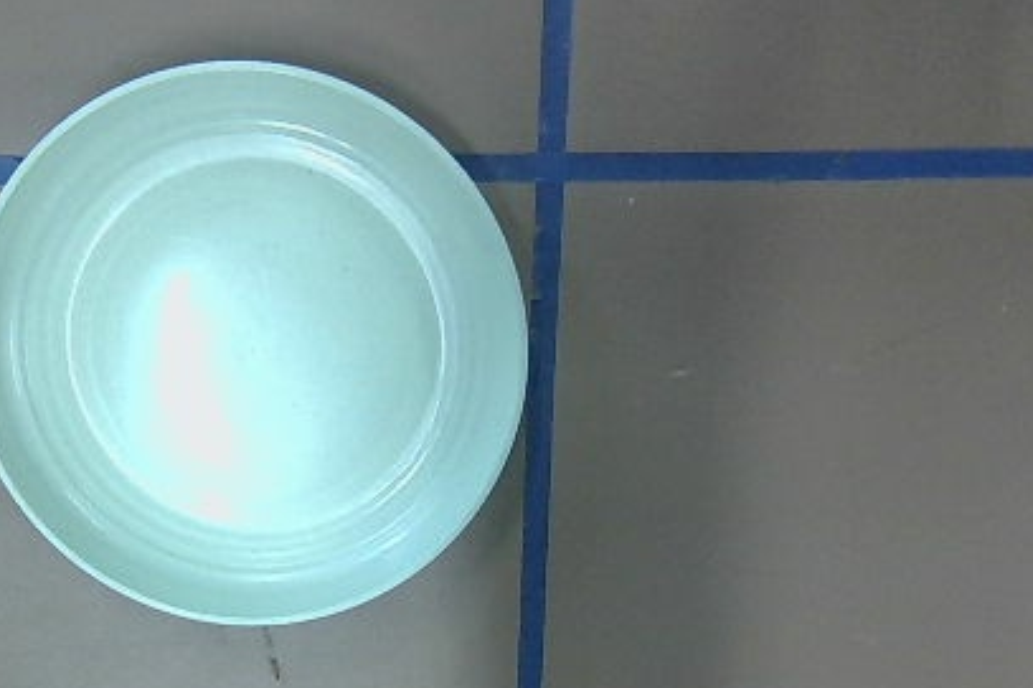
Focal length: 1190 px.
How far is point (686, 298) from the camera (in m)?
0.430
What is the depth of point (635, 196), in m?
0.420
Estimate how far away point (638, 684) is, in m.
0.474
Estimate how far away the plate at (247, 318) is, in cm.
41.8
